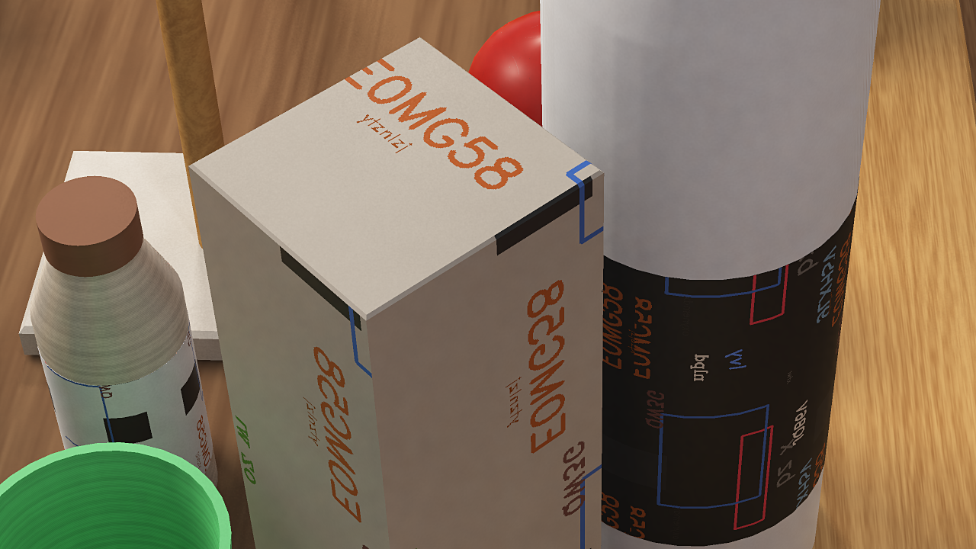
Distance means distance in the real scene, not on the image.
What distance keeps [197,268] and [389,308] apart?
305 mm

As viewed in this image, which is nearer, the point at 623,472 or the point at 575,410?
the point at 575,410

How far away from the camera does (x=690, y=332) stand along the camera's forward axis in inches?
23.26

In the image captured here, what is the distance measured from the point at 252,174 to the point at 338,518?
0.325 ft

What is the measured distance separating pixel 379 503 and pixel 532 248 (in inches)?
2.99

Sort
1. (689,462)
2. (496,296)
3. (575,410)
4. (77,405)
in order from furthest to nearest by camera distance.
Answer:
(77,405)
(689,462)
(575,410)
(496,296)

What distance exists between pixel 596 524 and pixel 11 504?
0.534ft

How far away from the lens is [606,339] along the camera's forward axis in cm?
60.6

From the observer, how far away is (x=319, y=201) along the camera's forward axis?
0.514 m

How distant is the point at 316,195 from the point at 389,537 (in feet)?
0.296

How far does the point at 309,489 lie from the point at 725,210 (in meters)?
0.131

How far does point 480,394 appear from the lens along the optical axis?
0.535 metres

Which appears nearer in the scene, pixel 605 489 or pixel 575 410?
pixel 575 410

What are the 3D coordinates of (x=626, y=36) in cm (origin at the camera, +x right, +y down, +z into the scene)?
(3.4, -5.8, 52.6)

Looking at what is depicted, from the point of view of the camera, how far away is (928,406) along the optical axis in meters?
0.748

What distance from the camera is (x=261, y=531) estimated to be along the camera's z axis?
62.0 cm

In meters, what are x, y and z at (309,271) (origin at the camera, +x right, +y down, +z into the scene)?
(-0.041, -0.001, 0.499)

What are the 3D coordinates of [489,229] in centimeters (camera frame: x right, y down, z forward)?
(0.0, -1.1, 50.5)

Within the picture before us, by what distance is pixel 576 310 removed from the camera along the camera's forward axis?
0.544 meters

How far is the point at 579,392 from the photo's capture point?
0.567 metres

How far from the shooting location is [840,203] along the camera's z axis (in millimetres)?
581

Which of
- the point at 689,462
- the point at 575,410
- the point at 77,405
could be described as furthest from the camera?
the point at 77,405
